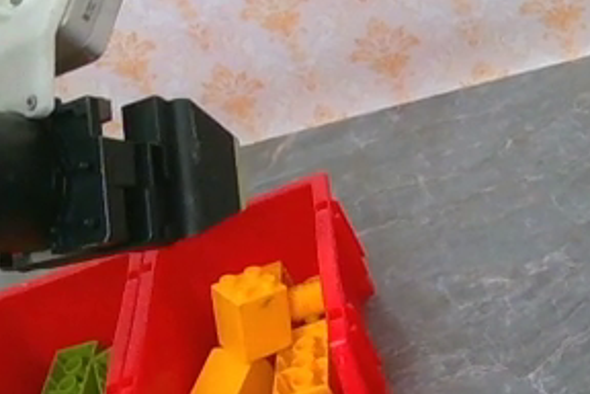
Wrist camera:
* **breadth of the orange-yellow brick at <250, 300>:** 4.4 centimetres
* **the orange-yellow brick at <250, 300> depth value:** 46.7 centimetres
